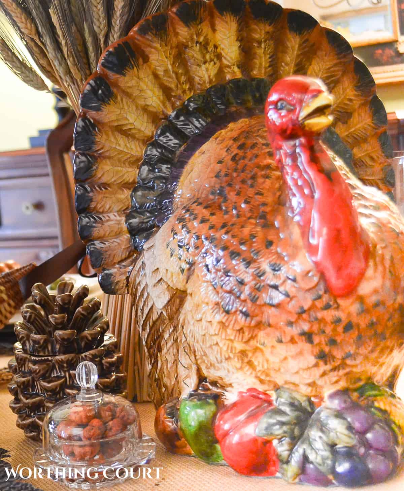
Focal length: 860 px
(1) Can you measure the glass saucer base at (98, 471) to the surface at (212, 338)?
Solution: My estimate is 148 millimeters.
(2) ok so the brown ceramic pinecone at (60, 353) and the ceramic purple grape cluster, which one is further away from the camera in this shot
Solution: I think the brown ceramic pinecone.
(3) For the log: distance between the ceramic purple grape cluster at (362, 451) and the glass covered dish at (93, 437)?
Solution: Around 225 millimeters.
